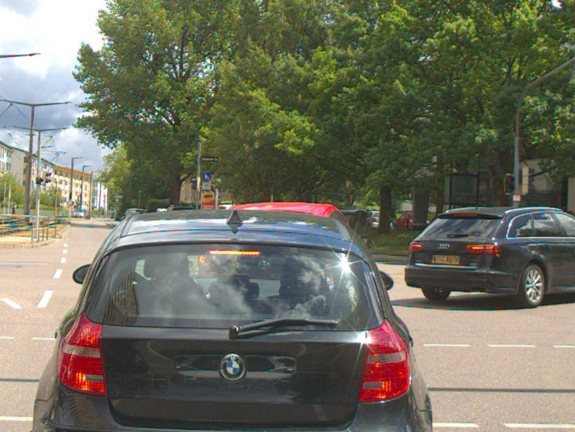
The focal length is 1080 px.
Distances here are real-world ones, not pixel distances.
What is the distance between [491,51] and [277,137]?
32.1 feet

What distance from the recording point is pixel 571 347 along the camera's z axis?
1174cm

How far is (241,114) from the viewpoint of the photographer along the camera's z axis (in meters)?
54.7

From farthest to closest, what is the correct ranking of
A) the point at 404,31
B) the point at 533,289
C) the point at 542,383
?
the point at 404,31, the point at 533,289, the point at 542,383

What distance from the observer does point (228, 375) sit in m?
4.08

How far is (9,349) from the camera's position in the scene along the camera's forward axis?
408 inches

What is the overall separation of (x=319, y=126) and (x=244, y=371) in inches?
1654

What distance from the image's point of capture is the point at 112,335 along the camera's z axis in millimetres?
4225

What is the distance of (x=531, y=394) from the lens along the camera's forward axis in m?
8.86

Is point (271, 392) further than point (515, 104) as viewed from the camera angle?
No

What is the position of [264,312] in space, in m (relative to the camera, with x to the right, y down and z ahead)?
(-0.09, 0.36, 4.31)

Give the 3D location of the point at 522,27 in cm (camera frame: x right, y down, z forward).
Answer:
(769, -592, 3633)

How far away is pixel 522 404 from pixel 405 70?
2951cm

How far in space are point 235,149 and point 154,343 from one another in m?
47.1

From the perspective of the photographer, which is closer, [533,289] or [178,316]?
[178,316]

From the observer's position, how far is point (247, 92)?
53682mm

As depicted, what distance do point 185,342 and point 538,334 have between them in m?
9.24

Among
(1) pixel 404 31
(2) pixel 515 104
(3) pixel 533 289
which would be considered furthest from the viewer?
(1) pixel 404 31

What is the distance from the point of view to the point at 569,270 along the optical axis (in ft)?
56.7

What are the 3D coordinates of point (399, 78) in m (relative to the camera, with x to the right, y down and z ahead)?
(3.90, -4.62, 38.43)

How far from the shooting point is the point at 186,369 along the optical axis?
13.4ft

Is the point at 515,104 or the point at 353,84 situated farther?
the point at 353,84

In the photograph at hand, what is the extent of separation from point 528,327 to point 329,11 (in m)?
37.3
